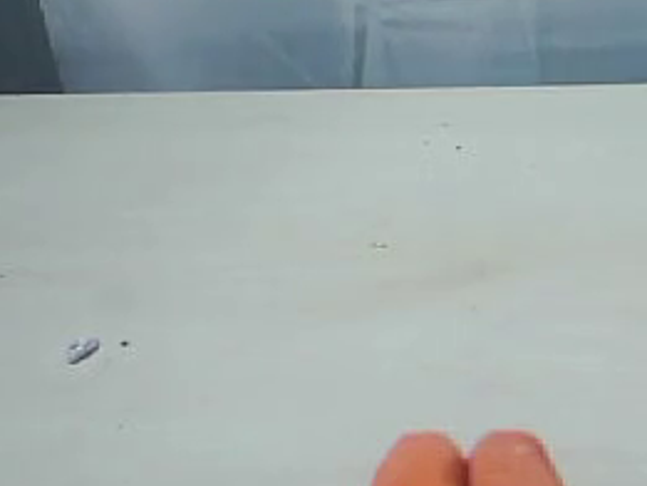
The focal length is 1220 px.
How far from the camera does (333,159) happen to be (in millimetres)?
638

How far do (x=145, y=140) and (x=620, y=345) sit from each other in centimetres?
31.5

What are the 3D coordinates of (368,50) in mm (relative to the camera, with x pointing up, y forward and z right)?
(121, 767, 28)

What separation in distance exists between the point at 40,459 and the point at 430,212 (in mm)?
219

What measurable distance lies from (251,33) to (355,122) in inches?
5.29

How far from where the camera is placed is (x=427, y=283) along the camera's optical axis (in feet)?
1.71

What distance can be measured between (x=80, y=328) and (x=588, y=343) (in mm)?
209

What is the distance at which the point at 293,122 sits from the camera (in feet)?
2.25

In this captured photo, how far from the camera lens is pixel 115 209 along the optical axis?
2.007 feet

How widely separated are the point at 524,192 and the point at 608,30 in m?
0.20

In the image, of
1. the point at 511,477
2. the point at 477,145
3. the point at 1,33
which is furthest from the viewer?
the point at 1,33

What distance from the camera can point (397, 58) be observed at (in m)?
0.77

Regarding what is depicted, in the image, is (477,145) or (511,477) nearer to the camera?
(511,477)

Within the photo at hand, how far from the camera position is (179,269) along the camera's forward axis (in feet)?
1.82

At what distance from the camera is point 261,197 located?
608 millimetres

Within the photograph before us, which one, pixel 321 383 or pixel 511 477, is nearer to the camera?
pixel 511 477

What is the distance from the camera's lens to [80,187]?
2.091 ft

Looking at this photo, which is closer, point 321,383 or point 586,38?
point 321,383

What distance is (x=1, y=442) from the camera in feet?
1.50

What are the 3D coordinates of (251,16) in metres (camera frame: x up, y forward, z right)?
(0.143, 0.771, -0.045)

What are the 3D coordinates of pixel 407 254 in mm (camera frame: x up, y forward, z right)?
(-5, 546, 38)

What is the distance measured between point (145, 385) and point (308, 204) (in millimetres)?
153

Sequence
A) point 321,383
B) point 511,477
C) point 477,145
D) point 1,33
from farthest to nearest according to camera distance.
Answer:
point 1,33
point 477,145
point 321,383
point 511,477
